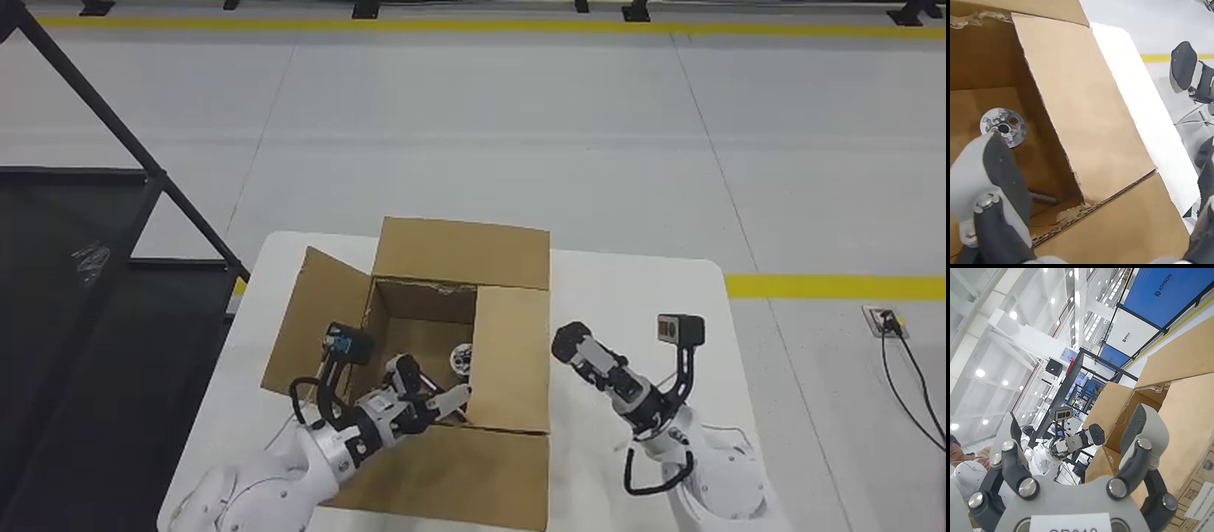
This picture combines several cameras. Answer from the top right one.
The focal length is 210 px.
Query: Is the gap between the camera and the spot at [1152, 34] smaller than 180 cm? Write 1 for yes and 0 for no.
Result: 0
Query: The spot at [975, 151] and the round metal disc at [1004, 125]: which is further from the camera?
Result: The round metal disc at [1004, 125]
Query: From where this photo was taken, how far away is the spot at [1053, 113]? A rough figure will do.
Result: About 23 cm
Query: Work out whether the spot at [1128, 154] or the spot at [1027, 241] is the more distant one.
Result: The spot at [1128, 154]
